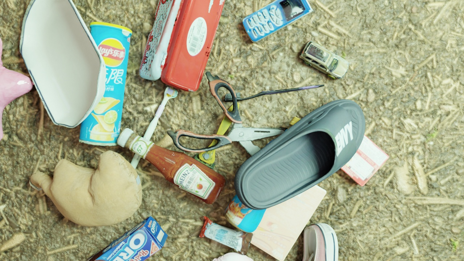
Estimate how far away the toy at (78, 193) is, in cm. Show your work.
Endpoints: (29, 184), (141, 184)
True size ≈ 20.4 cm
Size in the image = 141 - 29 = 112 px
Focal length ≈ 330 px
Depth = focal length · true size / size in the image = 330 · 20.4 / 112 = 60.1 cm
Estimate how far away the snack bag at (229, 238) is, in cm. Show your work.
Endpoints: (201, 227), (249, 245)
True size ≈ 9.5 cm
Size in the image = √((249 - 201)² + (245 - 227)²) = 51 px
Depth = focal length · true size / size in the image = 330 · 9.5 / 51 = 61.5 cm
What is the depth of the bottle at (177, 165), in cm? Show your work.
Endpoints: (120, 134), (219, 192)
True size ≈ 21.0 cm
Size in the image = √((219 - 120)² + (192 - 134)²) = 115 px
Depth = focal length · true size / size in the image = 330 · 21.0 / 115 = 60.3 cm
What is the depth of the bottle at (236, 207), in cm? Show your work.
Endpoints: (299, 118), (230, 223)
True size ≈ 22.5 cm
Size in the image = √((299 - 230)² + (223 - 118)²) = 126 px
Depth = focal length · true size / size in the image = 330 · 22.5 / 126 = 58.9 cm
